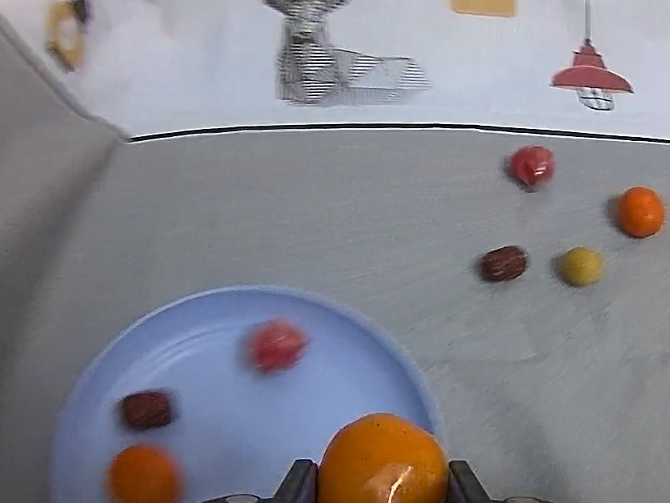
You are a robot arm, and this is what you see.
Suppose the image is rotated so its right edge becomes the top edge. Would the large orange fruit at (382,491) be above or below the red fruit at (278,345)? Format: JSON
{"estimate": "above"}
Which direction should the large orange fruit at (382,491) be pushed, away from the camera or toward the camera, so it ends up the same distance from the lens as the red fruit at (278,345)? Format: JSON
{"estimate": "away from the camera"}
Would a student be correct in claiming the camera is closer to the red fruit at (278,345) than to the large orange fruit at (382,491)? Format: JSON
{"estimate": "no"}
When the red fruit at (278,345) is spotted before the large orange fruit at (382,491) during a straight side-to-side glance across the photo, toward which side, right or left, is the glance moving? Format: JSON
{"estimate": "right"}
